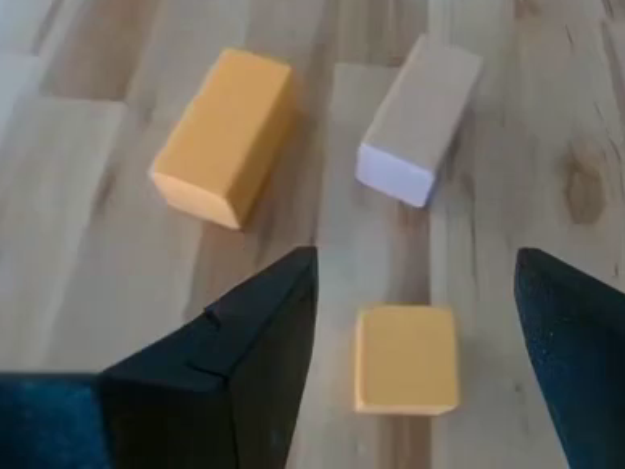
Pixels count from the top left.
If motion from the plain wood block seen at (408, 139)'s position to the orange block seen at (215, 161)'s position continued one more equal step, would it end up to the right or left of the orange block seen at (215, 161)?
Left.
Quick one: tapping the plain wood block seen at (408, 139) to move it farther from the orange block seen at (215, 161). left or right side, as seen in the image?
Left.
